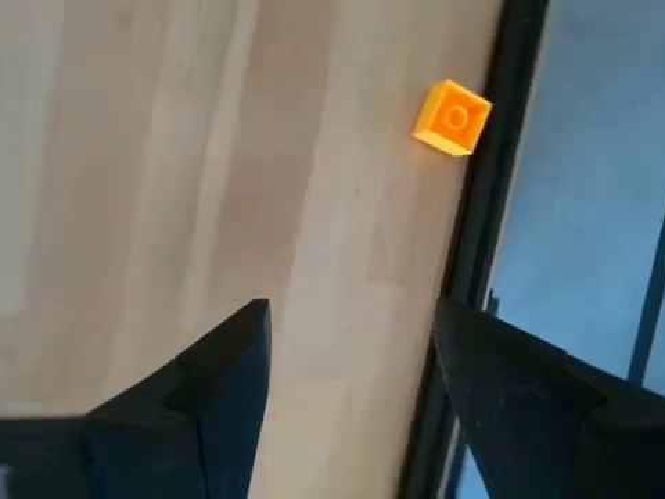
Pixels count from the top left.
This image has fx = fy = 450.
At what distance from the camera does the spot at (101, 329) appear? Report lengths in cm. Approx. 24.1cm.
What depth does the camera see the spot at (432, 183) at? Report lengths in cm. Approx. 28.6cm.
Does the camera see the spot at (392, 185) at a greater distance than the spot at (599, 63)? No.
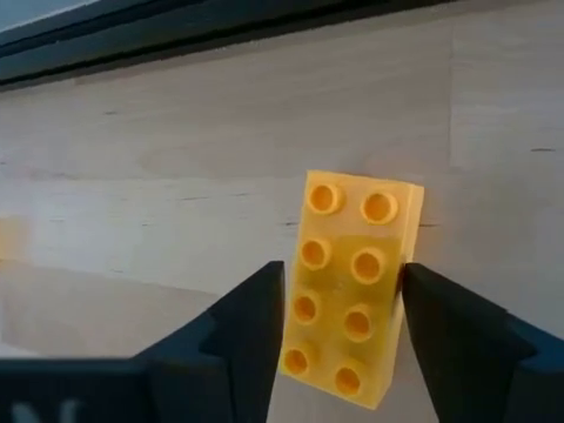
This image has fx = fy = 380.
At what distance from the camera does the spot at (203, 169) appear? Report lengths in cm. Approx. 15.8cm.
What depth does the camera see the spot at (483, 115) at? Report lengths in cm. Approx. 10.6cm.
Does the camera see the spot at (428, 302) at a greater distance than the spot at (295, 127)? No.
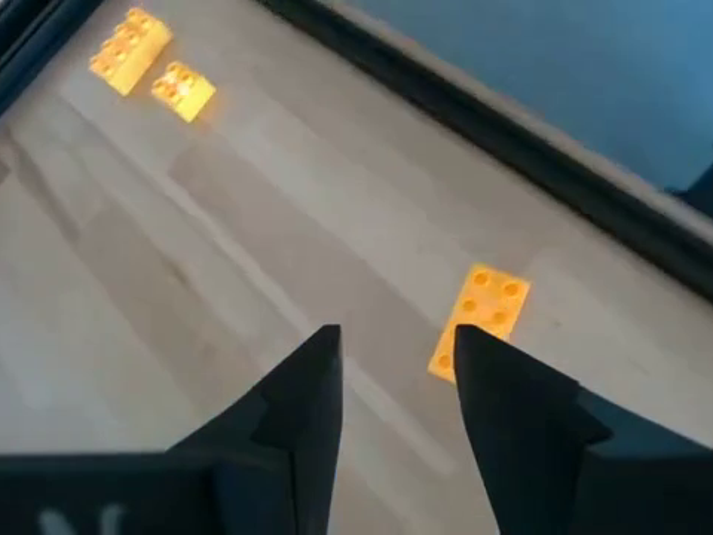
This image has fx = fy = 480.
At what distance from the camera does the spot at (37, 241) appear? Report lengths in cm. Approx. 38.2cm.
What depth does the camera see the spot at (128, 390) at? Report lengths in cm. Approx. 32.7cm.
Does the camera see the spot at (275, 431) at a greater distance than the spot at (596, 369)? No.
